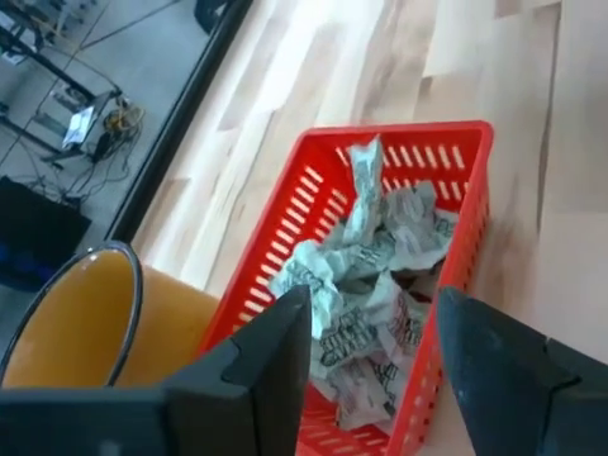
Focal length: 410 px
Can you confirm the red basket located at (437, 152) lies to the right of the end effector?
Yes

